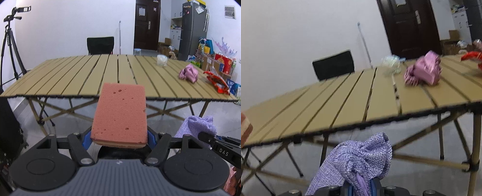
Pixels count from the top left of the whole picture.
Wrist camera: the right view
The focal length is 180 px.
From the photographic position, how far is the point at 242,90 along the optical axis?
7.415ft

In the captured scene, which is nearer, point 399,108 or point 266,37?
point 399,108

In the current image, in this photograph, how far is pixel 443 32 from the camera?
3.75 m

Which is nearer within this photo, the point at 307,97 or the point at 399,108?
the point at 399,108

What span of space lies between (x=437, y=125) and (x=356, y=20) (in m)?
1.77

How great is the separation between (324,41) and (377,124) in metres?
1.86

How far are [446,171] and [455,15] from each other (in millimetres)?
3916

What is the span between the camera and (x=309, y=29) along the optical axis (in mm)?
1925

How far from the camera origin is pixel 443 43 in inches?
149.49

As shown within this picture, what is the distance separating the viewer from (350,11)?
5.961 feet

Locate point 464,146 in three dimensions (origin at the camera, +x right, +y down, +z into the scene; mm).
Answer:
(266, 113, 397)

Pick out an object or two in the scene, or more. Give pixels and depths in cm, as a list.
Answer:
- lilac woven drawstring pouch (359, 160): 12.2 cm

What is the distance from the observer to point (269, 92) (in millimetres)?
2222

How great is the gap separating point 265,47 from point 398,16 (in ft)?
9.72

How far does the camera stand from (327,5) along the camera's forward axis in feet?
5.97

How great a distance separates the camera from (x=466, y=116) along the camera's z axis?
1.13 m

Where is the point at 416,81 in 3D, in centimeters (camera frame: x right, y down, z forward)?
(12.3, -4.1, 39.0)

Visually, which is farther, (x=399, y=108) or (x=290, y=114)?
(x=290, y=114)
